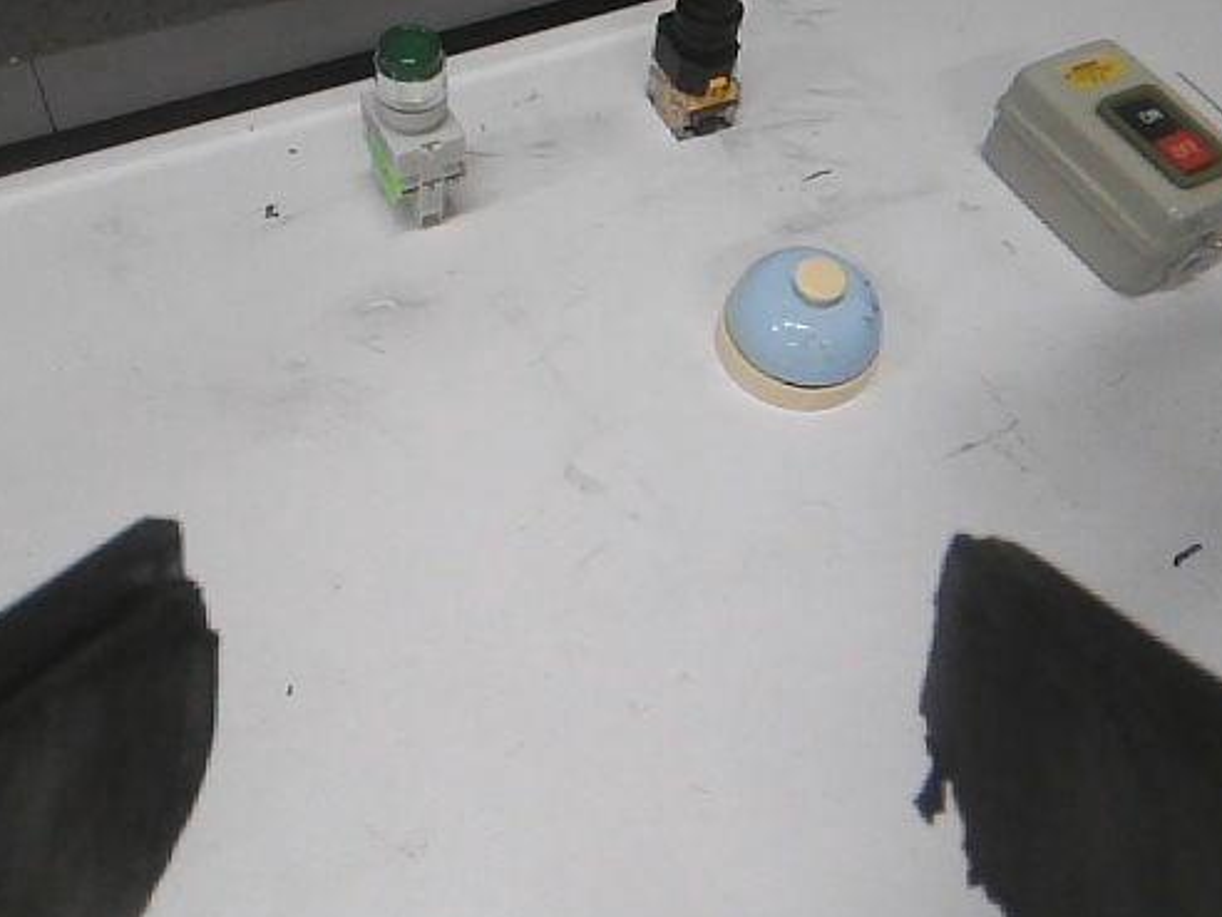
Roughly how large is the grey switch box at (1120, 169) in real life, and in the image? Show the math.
True size ~ 11.0 cm
Edge pixels: (1016, 76), (1218, 256)
Size in the image = sqrt((1218 - 1016)**2 + (256 - 76)**2) = 271 px
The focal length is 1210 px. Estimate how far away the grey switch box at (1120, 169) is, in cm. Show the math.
Depth = focal length * true size / size in the image = 1210 * 11.0 / 271 = 49.1 cm
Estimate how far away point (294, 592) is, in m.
0.400
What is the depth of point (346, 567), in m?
0.407
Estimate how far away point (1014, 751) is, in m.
0.098
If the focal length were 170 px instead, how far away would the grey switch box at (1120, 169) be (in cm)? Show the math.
Depth = focal length * true size / size in the image = 170 * 11.0 / 271 = 6.9 cm
